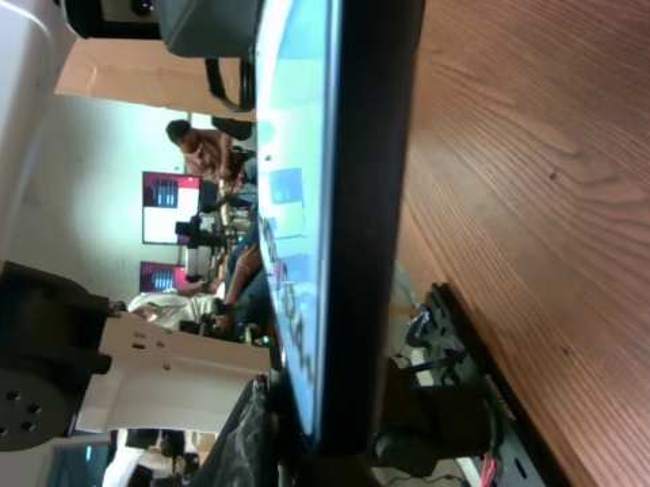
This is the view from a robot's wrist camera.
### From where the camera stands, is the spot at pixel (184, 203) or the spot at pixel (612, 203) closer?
the spot at pixel (612, 203)

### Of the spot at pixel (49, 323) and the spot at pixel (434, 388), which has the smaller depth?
the spot at pixel (49, 323)

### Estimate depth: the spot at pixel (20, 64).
7.3 in

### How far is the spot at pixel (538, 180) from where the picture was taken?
15.6 in

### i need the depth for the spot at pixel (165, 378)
10.9 in

